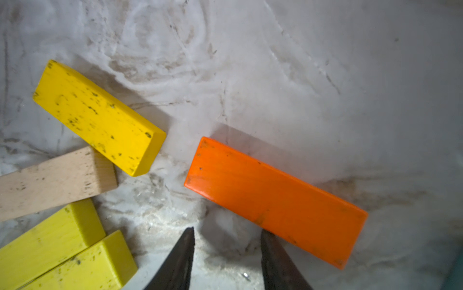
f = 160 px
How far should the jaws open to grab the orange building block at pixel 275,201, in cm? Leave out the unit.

2.9

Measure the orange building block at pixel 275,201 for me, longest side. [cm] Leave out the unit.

8.8

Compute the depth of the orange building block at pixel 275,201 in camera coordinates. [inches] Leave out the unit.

3.2

